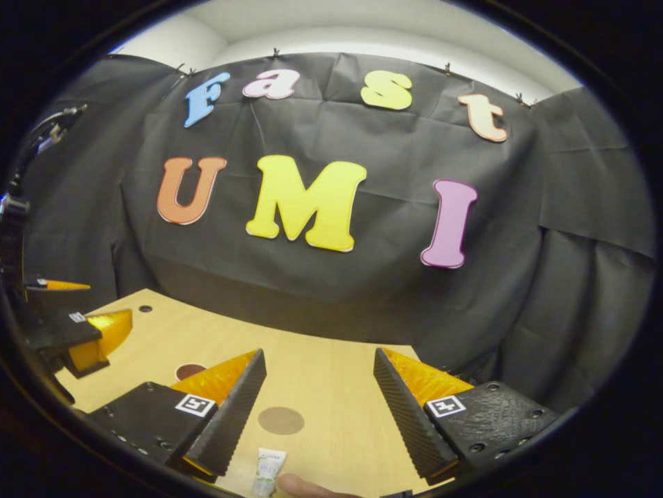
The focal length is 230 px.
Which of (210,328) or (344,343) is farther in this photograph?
(344,343)

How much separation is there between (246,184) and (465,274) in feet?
2.67

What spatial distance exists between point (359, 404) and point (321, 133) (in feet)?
2.96

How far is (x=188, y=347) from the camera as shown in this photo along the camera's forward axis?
1.557ft

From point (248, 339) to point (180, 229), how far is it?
0.52 meters

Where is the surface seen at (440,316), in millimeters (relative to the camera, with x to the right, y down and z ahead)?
(383, 262, 677)

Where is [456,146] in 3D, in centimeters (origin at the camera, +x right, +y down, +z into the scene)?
(45.0, -41.8, 62.1)

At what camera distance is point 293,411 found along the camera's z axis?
0.35 meters

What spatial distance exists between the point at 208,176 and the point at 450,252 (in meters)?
0.89

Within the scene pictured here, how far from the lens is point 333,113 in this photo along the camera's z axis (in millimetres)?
654

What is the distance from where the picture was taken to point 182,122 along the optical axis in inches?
26.42

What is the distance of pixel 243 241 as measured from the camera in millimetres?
698

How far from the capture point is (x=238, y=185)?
2.277ft

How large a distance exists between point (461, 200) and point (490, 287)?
1.205 feet

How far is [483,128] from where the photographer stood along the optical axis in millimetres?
589

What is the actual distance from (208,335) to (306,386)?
0.35 meters

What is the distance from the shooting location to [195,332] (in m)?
0.56

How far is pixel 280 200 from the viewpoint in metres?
0.68

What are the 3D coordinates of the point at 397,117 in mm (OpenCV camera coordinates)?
(239, -531, 638)
